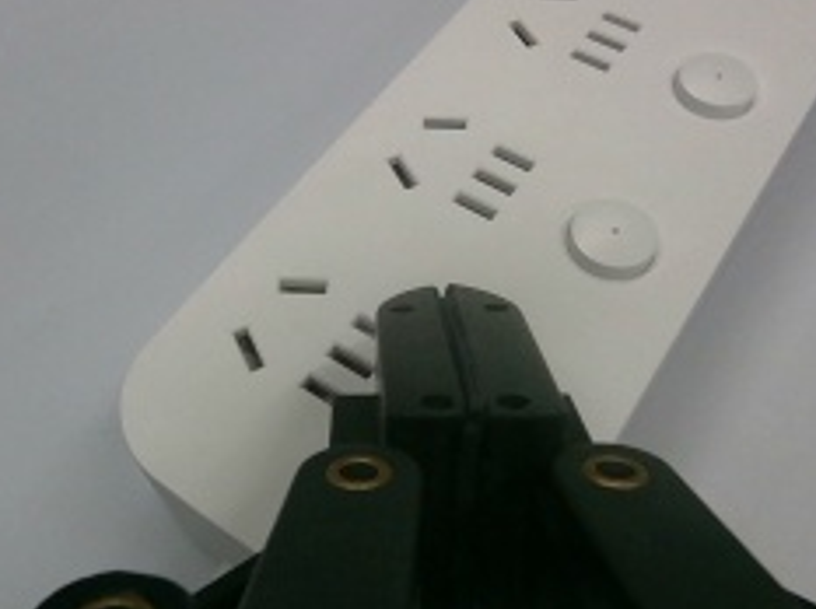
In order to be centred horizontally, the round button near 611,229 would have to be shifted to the left.
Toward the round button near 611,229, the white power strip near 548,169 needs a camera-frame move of 0.9 centimeters to the right, 1.2 centimeters down and 0.8 centimeters back.
